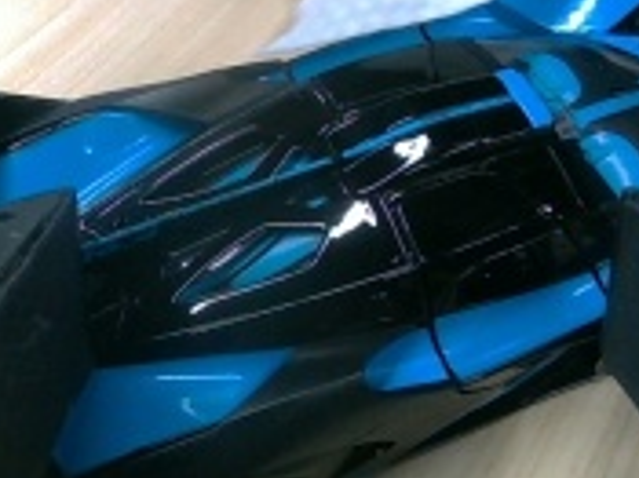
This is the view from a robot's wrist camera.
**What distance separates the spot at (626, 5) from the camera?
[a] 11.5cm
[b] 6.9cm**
[a]

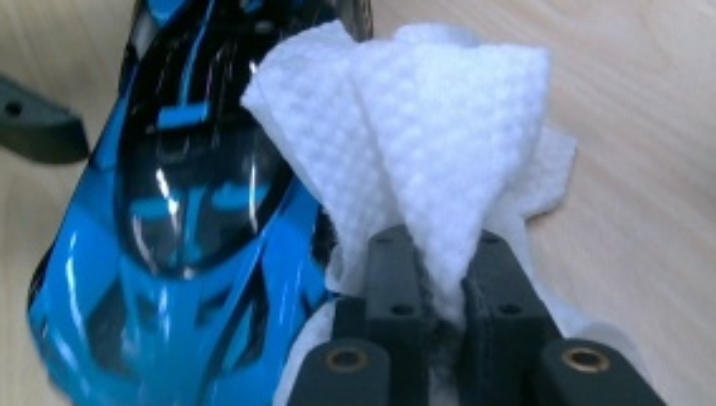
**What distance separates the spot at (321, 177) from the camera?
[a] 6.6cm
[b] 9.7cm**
[b]

